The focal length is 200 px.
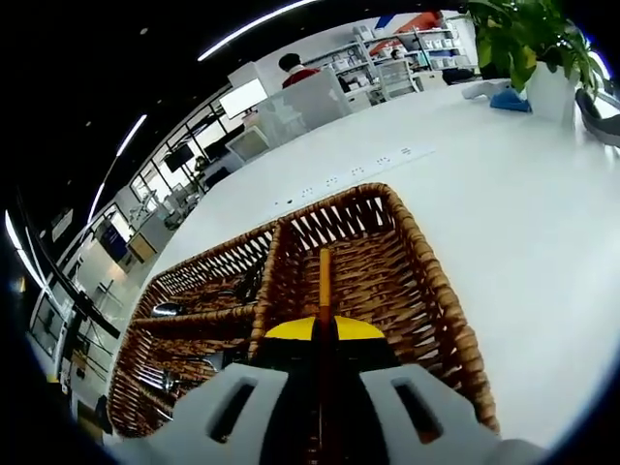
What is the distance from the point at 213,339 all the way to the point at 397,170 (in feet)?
0.96

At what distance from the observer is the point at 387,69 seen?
1880 mm

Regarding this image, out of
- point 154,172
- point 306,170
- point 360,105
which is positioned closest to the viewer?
point 306,170

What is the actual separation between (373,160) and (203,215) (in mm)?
484

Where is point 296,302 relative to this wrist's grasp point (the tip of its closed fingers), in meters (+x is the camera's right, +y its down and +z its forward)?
(-0.029, 0.000, 0.017)

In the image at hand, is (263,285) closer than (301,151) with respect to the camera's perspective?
Yes

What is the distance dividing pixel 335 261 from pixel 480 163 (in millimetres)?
218

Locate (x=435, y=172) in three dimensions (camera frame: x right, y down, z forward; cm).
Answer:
(14.0, -6.7, 21.5)

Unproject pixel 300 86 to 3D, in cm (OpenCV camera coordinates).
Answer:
(-9.5, -68.5, 81.9)

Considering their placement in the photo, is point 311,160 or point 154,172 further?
point 154,172

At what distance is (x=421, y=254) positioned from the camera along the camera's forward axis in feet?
0.28

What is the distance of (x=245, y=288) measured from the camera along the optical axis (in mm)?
180

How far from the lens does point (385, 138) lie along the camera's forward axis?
37.5 centimetres

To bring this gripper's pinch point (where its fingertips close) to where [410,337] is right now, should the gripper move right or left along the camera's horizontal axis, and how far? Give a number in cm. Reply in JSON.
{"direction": "right", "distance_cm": 4.1}

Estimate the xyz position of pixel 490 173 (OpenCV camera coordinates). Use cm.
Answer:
(19.5, -6.2, 16.8)

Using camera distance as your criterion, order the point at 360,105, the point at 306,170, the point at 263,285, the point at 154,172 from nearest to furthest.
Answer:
1. the point at 263,285
2. the point at 306,170
3. the point at 360,105
4. the point at 154,172

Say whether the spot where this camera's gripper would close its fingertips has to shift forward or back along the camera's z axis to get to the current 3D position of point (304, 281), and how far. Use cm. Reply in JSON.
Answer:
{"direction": "forward", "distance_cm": 3.9}

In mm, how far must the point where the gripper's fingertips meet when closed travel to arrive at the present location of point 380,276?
41

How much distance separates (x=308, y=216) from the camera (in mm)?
171

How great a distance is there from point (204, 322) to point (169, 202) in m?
5.26

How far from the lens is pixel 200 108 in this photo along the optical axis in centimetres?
386.6

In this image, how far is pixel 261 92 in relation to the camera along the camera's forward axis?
86.92 inches

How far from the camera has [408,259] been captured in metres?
0.14

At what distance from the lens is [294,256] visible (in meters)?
0.17

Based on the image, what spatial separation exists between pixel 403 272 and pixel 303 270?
8.4 centimetres

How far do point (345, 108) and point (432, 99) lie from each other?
433 mm
